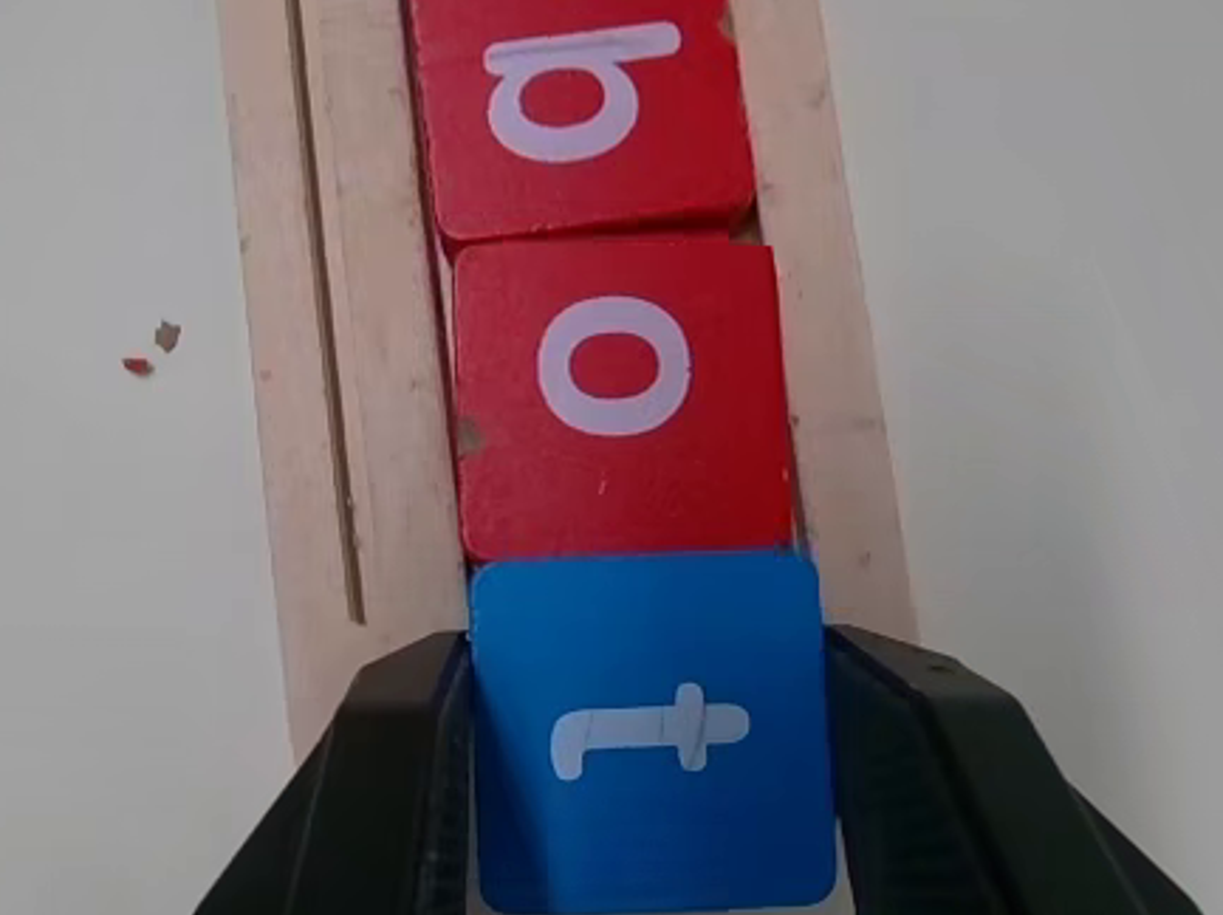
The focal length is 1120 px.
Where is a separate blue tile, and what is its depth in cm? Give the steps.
Position in the image: (651, 687)
Opposite edges: (646, 558), (659, 911)
Size in pixels = √((659 - 646)² + (911 - 558)²) = 353 px
Actual size ≈ 3.0 cm
Distance from the camera = focal length · actual size / size in pixels = 1120 · 3.0 / 353 = 9.5 cm
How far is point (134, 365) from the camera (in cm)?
12.2
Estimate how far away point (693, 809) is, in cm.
9.3
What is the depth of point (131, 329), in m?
0.122
